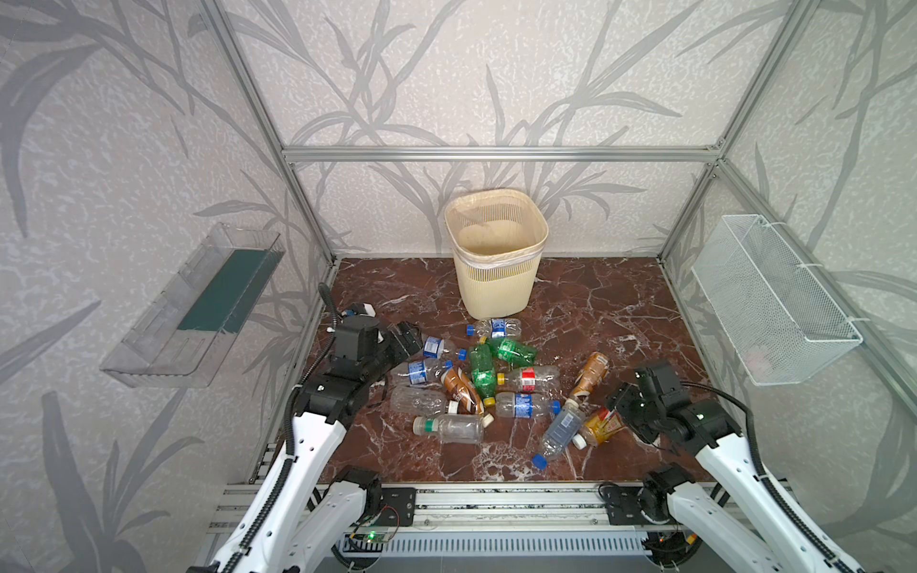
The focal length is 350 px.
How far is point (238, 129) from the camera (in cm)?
82.5
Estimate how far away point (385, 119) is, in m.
0.923
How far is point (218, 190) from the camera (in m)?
0.769
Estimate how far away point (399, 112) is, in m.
0.907
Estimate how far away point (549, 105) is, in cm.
90.2
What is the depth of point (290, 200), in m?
1.051
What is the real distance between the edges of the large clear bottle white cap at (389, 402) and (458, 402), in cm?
16.6
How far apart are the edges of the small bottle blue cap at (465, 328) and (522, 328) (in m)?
0.164
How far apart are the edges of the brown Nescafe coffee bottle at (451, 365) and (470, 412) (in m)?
0.122
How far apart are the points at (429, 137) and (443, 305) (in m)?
0.489
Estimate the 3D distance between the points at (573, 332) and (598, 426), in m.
0.302
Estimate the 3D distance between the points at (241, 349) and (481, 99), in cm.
84.8
